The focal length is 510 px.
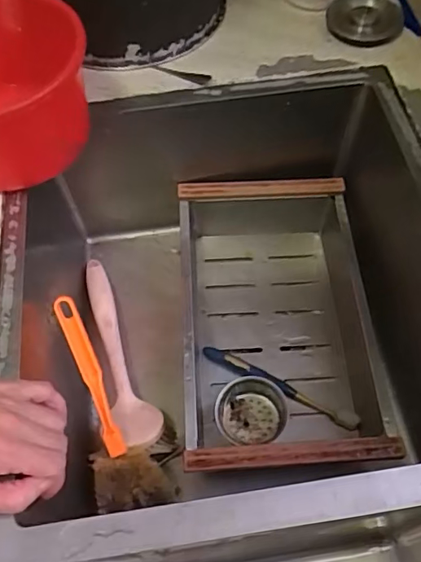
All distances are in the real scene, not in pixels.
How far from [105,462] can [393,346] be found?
444 mm

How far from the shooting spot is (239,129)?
1.878ft

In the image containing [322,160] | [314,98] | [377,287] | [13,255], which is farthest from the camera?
[377,287]

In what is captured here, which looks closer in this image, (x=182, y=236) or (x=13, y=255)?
(x=13, y=255)

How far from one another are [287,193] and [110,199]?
221mm

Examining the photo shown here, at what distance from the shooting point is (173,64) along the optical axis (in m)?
0.56

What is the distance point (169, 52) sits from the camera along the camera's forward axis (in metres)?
0.57

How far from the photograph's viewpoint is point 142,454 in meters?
0.47

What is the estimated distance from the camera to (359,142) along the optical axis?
0.59 m

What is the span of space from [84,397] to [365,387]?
303 millimetres

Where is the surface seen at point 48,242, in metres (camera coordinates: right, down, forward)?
(-0.205, -0.048, 0.646)

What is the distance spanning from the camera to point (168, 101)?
1.776 ft

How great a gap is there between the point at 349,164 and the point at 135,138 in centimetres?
25.4

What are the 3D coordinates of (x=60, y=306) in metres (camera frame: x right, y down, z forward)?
(-0.139, 0.024, 0.471)

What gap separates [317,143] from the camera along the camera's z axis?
601 millimetres

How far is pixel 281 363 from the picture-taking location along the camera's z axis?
0.58 meters

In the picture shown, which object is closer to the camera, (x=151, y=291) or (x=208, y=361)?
(x=208, y=361)

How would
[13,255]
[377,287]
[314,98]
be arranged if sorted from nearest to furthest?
1. [13,255]
2. [314,98]
3. [377,287]

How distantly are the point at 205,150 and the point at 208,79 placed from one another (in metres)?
0.08

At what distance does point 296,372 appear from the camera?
22.59 inches

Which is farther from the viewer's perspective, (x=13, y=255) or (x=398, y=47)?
(x=398, y=47)

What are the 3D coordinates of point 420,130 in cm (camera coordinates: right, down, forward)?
(20.5, -14.6, 50.0)

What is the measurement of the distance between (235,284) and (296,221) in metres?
0.12
